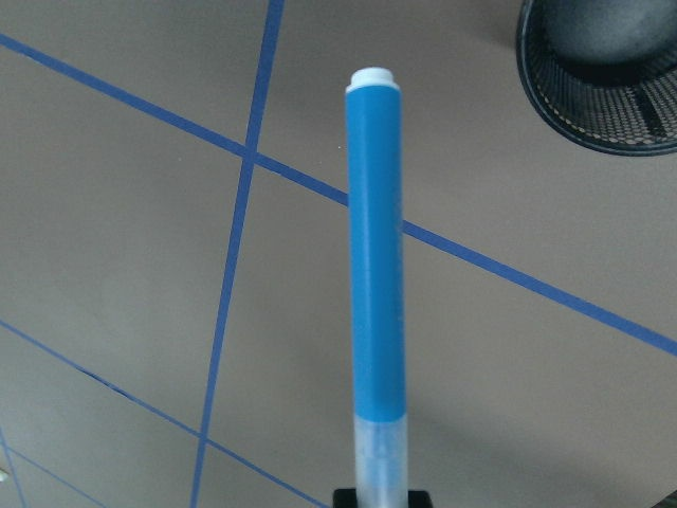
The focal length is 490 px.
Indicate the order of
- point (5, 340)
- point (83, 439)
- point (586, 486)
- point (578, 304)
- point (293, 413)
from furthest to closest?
point (83, 439) > point (5, 340) > point (293, 413) > point (586, 486) > point (578, 304)

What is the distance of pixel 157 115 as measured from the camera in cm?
38.7

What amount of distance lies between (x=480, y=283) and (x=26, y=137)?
1.396 feet

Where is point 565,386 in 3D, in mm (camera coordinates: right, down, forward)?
(173, 103, 373)

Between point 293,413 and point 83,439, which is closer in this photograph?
point 293,413

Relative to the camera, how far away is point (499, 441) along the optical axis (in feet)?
1.400

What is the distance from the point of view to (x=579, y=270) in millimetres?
323

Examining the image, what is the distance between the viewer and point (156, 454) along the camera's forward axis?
2.247 ft

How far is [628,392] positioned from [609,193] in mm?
158

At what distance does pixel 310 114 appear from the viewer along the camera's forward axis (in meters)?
0.338

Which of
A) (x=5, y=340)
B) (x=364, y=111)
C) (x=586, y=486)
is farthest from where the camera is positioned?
(x=5, y=340)

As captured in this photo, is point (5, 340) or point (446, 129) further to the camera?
point (5, 340)

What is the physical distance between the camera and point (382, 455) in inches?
5.20

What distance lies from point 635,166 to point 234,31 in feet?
0.869

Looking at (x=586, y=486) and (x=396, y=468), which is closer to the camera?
(x=396, y=468)

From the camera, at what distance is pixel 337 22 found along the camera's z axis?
301mm

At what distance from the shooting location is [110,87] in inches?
15.34

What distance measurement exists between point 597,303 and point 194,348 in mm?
390

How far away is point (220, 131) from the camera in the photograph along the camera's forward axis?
373 millimetres

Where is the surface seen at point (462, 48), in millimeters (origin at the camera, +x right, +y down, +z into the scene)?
(72, -118, 282)

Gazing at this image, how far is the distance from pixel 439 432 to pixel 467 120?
0.945ft

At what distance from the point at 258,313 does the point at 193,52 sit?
0.231 metres

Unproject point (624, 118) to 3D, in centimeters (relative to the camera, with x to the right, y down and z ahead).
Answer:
(12.6, -5.9, 21.4)
